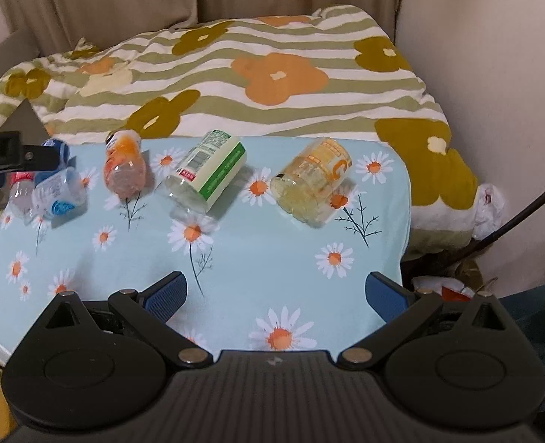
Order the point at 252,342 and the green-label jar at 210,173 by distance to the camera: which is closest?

The point at 252,342.

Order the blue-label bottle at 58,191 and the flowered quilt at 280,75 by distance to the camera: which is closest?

The blue-label bottle.

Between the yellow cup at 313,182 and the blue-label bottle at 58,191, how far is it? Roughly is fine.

333 mm.

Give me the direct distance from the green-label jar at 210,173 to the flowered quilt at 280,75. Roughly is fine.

603 mm.

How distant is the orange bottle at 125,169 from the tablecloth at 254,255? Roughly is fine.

189 mm.

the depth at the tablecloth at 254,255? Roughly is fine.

293 mm.

